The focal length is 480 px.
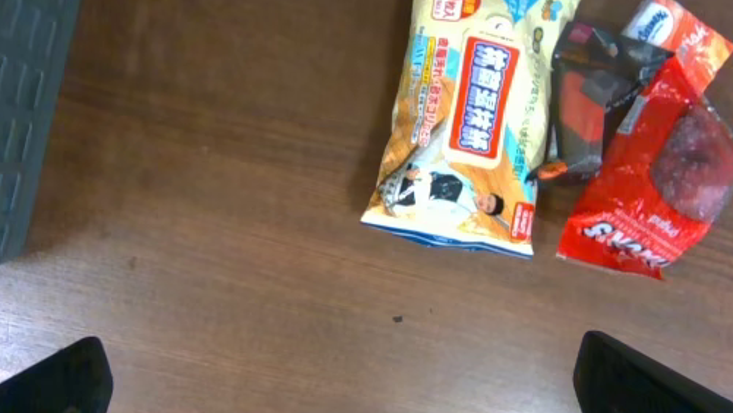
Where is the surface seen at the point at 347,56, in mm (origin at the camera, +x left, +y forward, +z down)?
(16, 378, -120)

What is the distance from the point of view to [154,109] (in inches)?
14.49

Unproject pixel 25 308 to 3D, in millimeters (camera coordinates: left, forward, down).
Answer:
(272, 366, 81)

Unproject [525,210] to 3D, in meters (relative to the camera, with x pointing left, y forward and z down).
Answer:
(-0.121, 0.366, 0.003)

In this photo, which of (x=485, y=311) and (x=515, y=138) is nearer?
(x=515, y=138)

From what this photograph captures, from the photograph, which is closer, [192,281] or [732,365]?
[192,281]

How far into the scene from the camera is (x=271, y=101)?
0.375 m

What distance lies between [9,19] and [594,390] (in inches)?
13.56

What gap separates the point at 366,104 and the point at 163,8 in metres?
0.179

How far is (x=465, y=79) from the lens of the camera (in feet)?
1.141

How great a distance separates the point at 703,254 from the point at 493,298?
18.0 centimetres

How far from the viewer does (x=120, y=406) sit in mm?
375

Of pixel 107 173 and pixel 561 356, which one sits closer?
pixel 107 173

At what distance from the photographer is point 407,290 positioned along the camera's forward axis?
1.272ft

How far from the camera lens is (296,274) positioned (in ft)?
1.250

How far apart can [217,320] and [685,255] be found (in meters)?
0.388

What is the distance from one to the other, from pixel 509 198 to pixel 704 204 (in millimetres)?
143

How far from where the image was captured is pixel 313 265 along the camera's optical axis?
1.252 ft

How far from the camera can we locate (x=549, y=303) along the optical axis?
1.300 feet

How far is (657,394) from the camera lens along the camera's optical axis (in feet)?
0.243

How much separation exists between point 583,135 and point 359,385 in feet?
0.852
